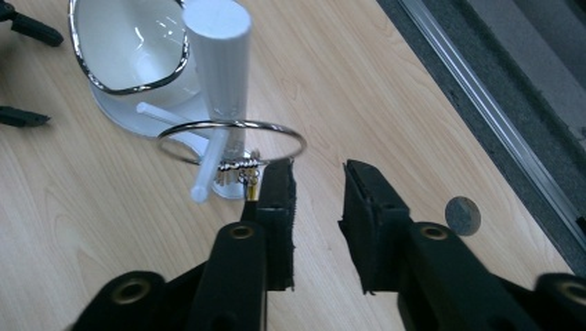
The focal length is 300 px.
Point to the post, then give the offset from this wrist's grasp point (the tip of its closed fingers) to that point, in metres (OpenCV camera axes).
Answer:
(217, 62), offset (-0.033, -0.040, -0.016)

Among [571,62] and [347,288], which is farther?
[571,62]

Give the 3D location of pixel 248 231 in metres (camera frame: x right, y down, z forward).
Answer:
(-0.010, 0.015, 0.070)

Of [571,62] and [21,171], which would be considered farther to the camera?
[571,62]

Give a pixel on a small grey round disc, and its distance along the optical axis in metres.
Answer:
[463,214], 0.378 metres

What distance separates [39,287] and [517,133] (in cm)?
138.2

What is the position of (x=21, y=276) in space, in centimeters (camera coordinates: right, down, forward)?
(-25.5, 10.5, 28.2)

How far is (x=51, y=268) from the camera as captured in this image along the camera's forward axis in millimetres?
286

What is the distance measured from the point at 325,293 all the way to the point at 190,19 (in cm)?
30.8

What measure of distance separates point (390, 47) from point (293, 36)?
0.436ft

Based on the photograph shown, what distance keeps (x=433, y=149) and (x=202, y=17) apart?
36.2 centimetres

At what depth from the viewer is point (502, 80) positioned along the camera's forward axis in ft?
3.776

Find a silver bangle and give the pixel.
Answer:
(231, 141)

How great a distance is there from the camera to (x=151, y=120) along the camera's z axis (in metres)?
0.322

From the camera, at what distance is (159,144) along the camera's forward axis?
31.8cm

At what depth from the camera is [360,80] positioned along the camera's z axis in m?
0.388

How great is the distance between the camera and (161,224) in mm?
312

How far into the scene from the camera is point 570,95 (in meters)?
1.197

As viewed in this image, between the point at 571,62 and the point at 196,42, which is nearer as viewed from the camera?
the point at 196,42

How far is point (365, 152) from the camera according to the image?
0.369m
